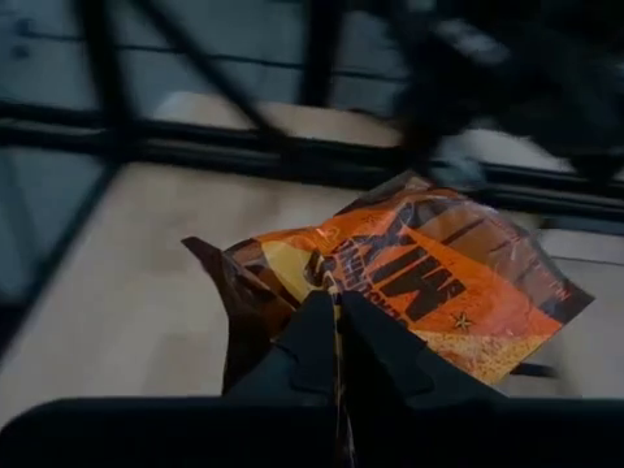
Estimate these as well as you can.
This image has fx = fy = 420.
1. I'm trying to figure out if the orange packet @ 434,278 or pixel 87,282 is closer to the camera. Which?
the orange packet @ 434,278
2. Out of pixel 468,213 and pixel 437,157, which is closer in?
pixel 468,213
3. what is distance of pixel 345,304 to the camera
9.5 centimeters
4. Distance of pixel 462,355 from camera < 5 centimeters?
no
5. Give me the depth of pixel 573,38.
24.9 centimeters
6. Pixel 255,375 closer than 3 centimeters to the lens?
no
7. Distance between the orange packet @ 434,278 and pixel 255,375 please
7.3 centimeters
